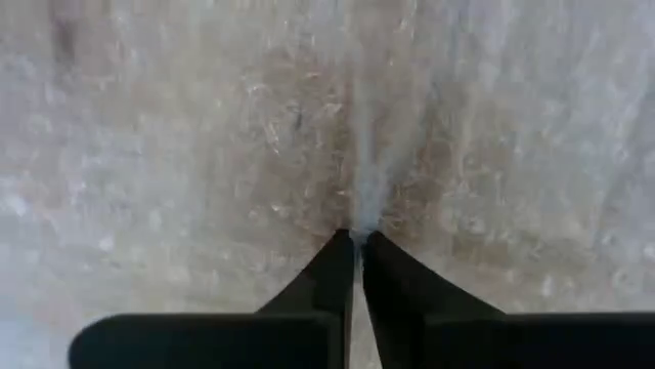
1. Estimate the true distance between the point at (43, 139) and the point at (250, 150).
68 millimetres.
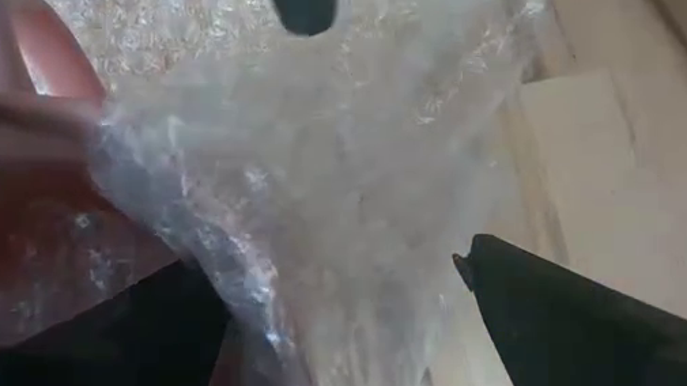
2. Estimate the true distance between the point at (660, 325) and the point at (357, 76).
105 millimetres.
